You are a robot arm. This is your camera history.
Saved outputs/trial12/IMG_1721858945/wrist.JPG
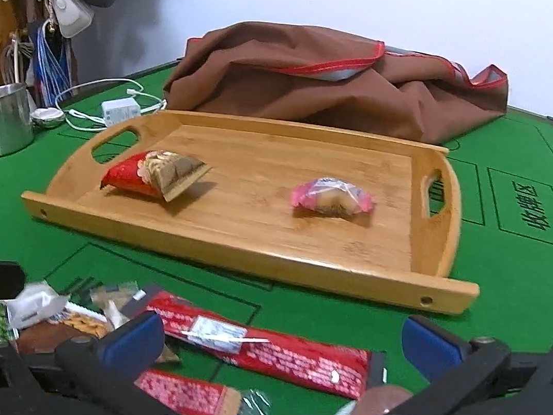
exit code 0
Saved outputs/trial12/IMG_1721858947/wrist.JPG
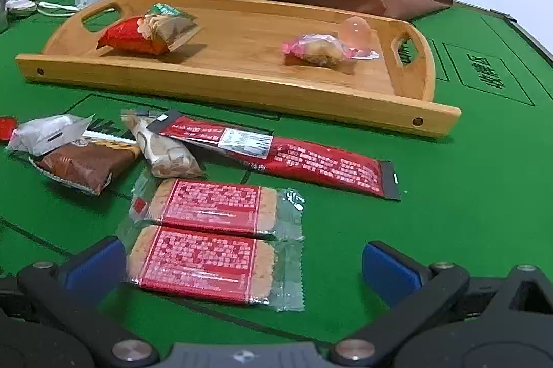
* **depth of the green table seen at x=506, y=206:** 206 millimetres.
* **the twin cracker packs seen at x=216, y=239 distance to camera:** 173 millimetres.
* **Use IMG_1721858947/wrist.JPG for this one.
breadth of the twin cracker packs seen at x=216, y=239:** 88 millimetres.
